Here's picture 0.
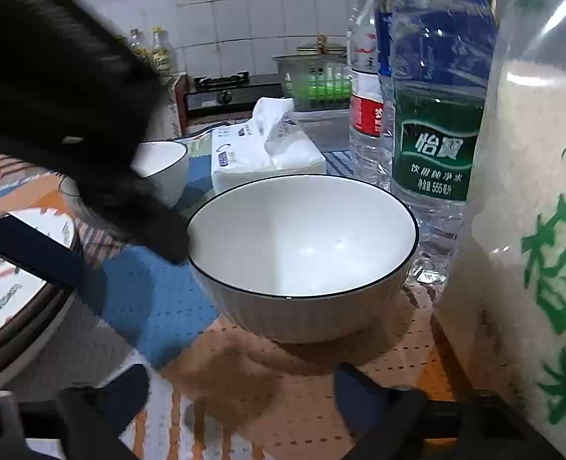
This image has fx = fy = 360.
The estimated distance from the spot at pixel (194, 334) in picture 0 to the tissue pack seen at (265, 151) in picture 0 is 0.165 meters.
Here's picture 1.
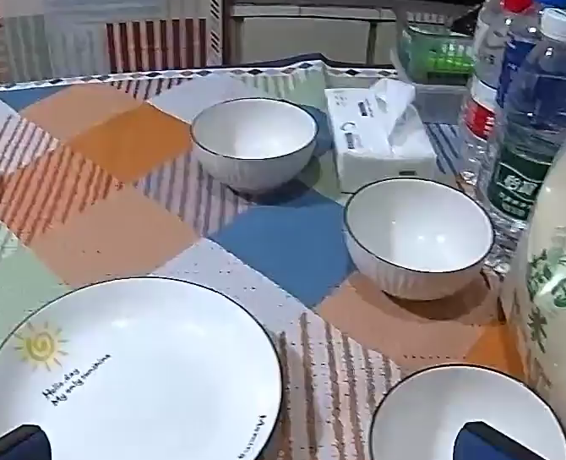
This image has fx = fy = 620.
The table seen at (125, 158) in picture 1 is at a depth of 0.665 meters.
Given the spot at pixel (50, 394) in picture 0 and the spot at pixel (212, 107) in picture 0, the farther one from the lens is the spot at pixel (212, 107) in picture 0.
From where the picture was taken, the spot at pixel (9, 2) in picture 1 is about 1.396 meters away.
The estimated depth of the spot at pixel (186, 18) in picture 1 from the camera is 1.481 meters.
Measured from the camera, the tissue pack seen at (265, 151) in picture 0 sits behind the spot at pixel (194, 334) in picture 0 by 0.103 meters.
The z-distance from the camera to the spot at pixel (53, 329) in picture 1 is 0.441 meters.
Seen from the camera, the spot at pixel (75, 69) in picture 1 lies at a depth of 1.530 meters.
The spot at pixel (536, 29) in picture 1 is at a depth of 0.482 meters.
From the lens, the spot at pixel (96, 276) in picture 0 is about 0.259 meters away.
